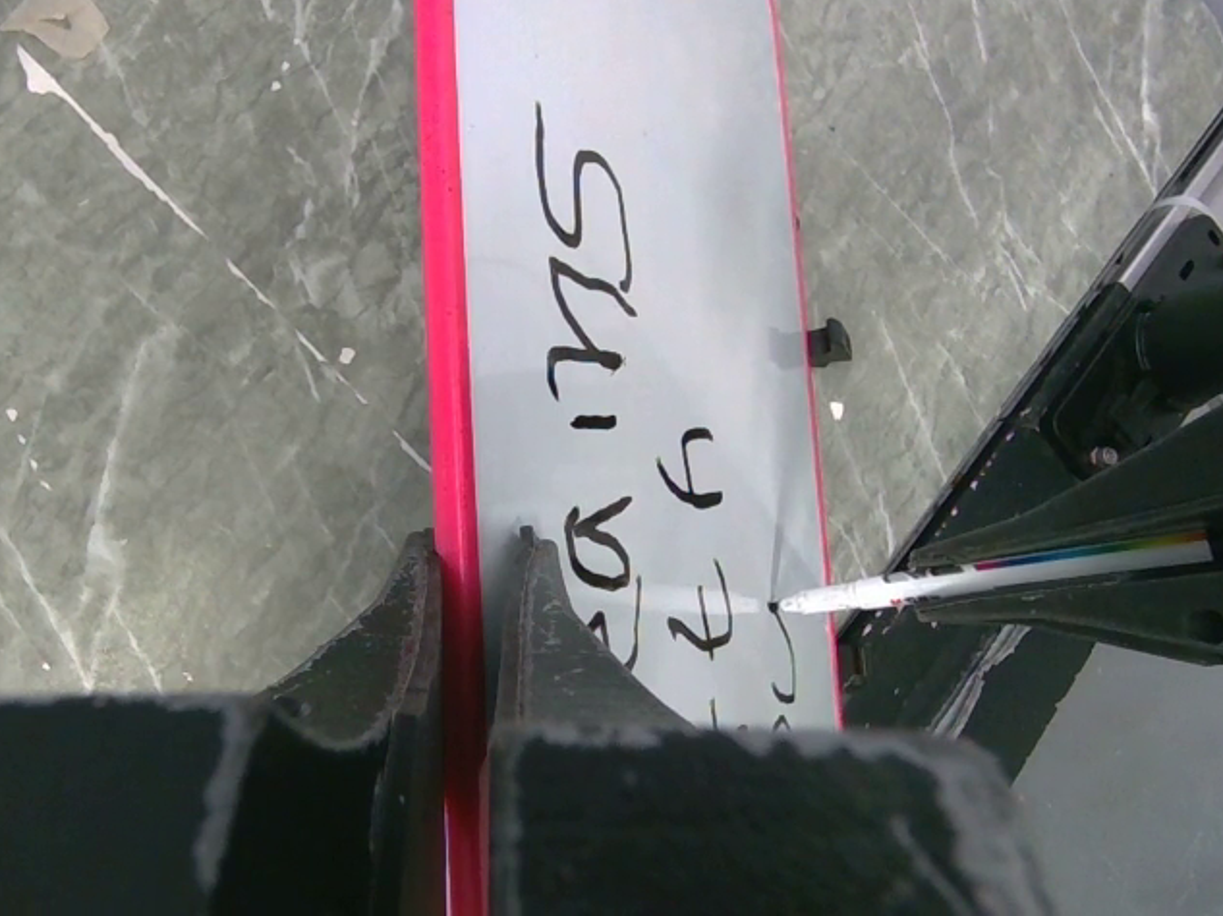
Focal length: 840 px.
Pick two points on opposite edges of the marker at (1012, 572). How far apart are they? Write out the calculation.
Physical span: about 12.4 cm
Edge pixels: (779, 606), (1207, 545)
Span in the image = sqrt((1207 - 779)^2 + (606 - 545)^2) = 432 px
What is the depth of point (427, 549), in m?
0.129
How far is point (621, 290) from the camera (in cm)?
19.8
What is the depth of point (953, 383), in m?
0.448
